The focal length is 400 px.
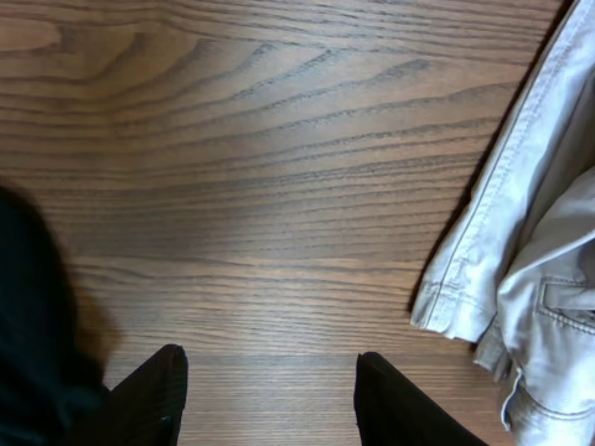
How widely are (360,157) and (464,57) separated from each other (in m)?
0.076

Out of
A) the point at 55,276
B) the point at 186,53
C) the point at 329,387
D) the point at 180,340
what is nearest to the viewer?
the point at 186,53

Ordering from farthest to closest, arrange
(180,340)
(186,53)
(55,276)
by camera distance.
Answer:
(180,340) → (55,276) → (186,53)

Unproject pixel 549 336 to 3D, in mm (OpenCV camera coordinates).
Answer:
(138, 62, 228)

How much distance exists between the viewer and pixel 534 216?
255 millimetres

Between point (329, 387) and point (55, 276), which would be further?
point (329, 387)

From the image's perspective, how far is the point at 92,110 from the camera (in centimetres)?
20.0

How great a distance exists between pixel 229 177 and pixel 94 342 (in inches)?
5.45

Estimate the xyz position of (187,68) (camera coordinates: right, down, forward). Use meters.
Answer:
(-0.056, -0.078, 0.200)

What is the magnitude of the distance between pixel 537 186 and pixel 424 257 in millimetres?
79

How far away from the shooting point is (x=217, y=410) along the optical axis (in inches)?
11.12

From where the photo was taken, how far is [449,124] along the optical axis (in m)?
0.232

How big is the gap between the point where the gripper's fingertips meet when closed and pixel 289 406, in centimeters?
22.0

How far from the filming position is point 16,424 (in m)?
0.227

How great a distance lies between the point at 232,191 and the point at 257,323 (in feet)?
0.298

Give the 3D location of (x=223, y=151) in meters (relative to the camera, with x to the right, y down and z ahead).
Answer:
(-0.041, -0.039, 0.218)

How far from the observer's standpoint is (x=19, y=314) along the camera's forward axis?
213 millimetres

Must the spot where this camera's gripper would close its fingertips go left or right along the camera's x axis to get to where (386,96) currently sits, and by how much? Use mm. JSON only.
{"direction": "right", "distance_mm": 54}

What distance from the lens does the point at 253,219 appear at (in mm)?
235

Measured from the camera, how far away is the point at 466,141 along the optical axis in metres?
0.238

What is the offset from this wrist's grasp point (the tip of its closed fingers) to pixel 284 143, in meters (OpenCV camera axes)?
(-0.001, -0.078, 0.127)

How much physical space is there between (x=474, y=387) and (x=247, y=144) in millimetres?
250

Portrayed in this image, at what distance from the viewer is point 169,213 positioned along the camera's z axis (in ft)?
0.740

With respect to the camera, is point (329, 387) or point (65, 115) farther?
point (329, 387)

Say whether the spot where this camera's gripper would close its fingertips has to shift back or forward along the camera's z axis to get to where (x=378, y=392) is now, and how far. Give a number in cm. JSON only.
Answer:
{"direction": "back", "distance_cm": 1.7}

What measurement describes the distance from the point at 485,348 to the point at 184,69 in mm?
263

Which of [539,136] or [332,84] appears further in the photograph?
[539,136]
